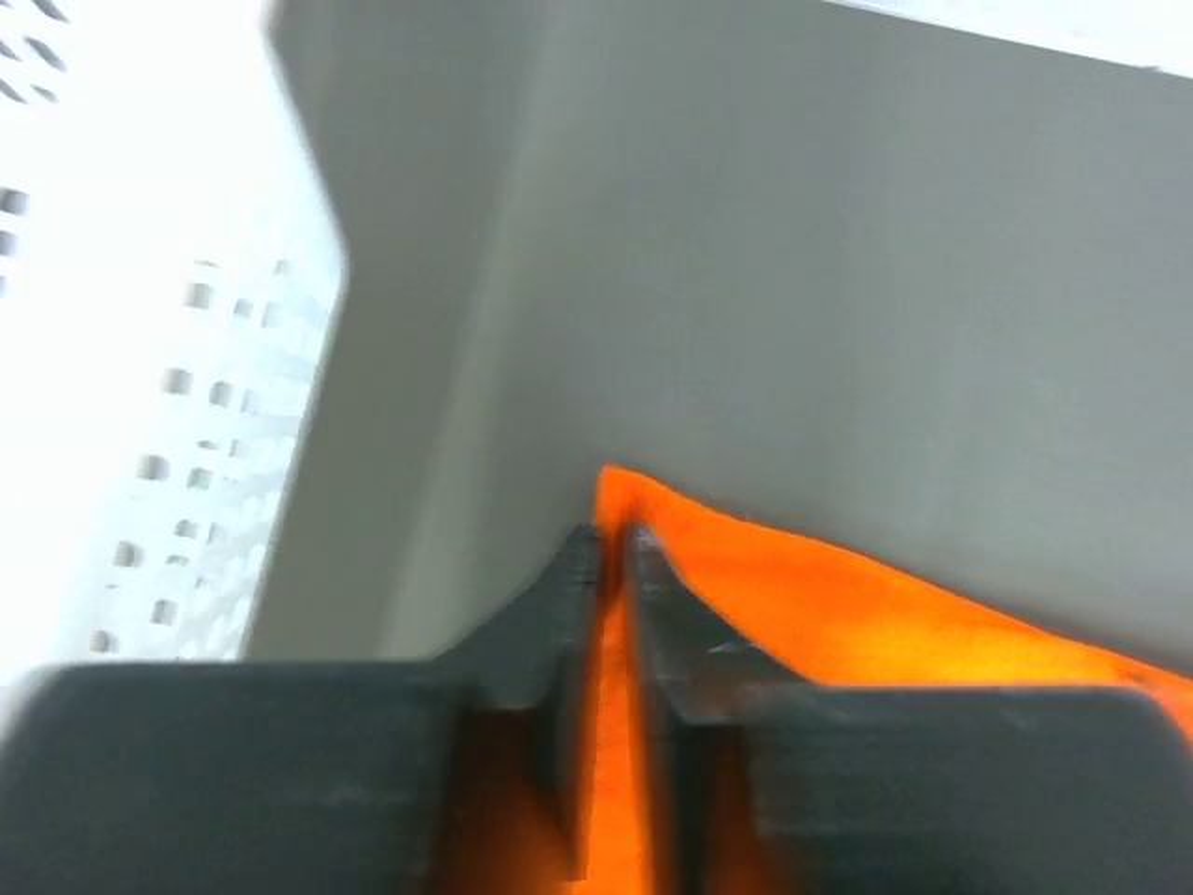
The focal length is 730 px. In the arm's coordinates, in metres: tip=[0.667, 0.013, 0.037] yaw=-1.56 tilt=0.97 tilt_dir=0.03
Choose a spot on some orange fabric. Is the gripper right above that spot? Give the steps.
Orange fabric: pixel (847, 619)
Spot straight below the gripper: (610, 542)
Gap right in the image ≈ 0.047 m
Gap up in the image ≈ -0.016 m
Image right, in the arm's axes = (cos(yaw), sin(yaw)) = (cos(-1.56), sin(-1.56)) = (0.011, -1.000)
Image up, in the arm's axes = (-sin(yaw), cos(yaw)) = (1.000, 0.011)
Move = gap right × image right + gap up × image up = 0.047 × (0.011, -1.000) + (-0.016) × (1.000, 0.011) = (-0.015, -0.047) m
Target = tip + move = (0.667, 0.013) + (-0.015, -0.047) = (0.652, -0.034) m
Length of the move = √((-0.015)² + (-0.047)²) = 0.049 m
Lined up (within 0.02 m)? 0.049 ≥ 0.02, so no
